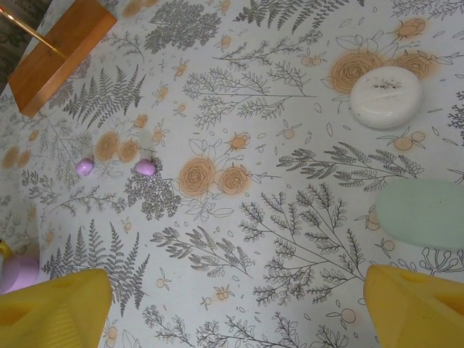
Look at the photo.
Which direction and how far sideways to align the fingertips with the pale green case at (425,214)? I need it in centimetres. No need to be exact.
Right 12 centimetres.
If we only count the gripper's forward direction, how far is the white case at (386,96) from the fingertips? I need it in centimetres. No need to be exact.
~14 centimetres.
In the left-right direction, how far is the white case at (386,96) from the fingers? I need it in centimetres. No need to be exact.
Right 11 centimetres.
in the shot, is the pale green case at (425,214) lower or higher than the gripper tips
Higher.
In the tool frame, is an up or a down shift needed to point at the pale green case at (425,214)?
Down.
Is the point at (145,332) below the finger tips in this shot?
Yep.
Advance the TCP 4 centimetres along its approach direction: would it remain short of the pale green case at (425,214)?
Yep.
